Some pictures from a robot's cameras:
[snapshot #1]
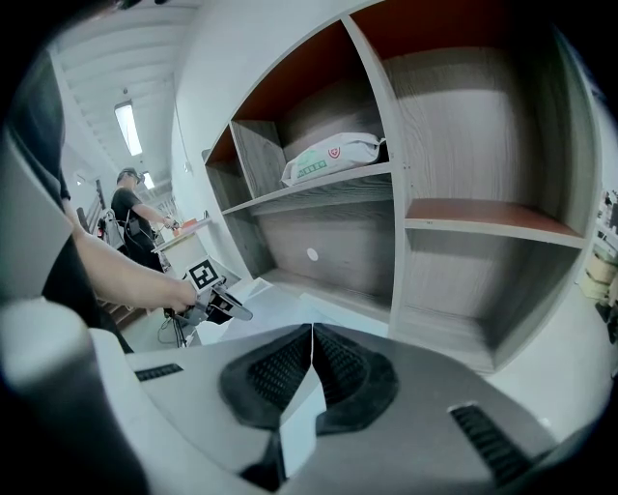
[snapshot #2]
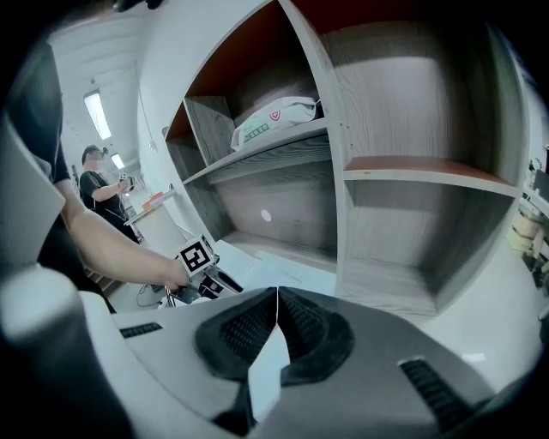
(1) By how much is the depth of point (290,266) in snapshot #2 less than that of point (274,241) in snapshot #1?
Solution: 292mm
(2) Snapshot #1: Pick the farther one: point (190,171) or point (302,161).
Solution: Point (190,171)
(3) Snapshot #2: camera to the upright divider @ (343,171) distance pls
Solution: 141mm
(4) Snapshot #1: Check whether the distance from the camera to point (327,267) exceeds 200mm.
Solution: Yes
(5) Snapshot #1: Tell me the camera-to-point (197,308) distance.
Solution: 274mm
